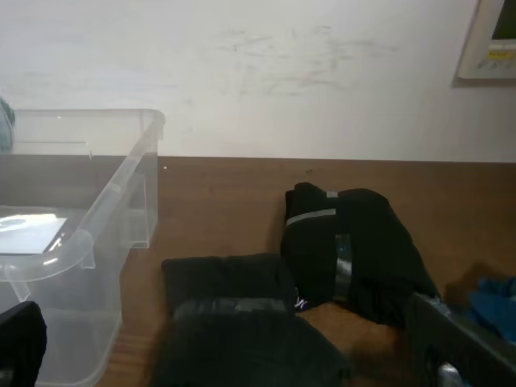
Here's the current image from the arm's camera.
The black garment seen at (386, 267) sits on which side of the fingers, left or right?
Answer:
For the black garment seen at (386, 267), it's right.
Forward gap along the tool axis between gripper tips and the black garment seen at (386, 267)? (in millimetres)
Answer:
Still 174 millimetres.
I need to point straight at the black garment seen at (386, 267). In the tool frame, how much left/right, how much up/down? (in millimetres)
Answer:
Move 150 millimetres to the right and 111 millimetres down.
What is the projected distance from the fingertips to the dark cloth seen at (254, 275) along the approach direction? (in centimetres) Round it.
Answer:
Something like 18 centimetres.
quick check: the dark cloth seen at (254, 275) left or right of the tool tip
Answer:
Right for the dark cloth seen at (254, 275).
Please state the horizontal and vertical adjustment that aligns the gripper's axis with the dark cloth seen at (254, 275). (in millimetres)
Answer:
The alignment correction needed for the dark cloth seen at (254, 275) in the gripper frame is 38 millimetres to the right and 125 millimetres down.
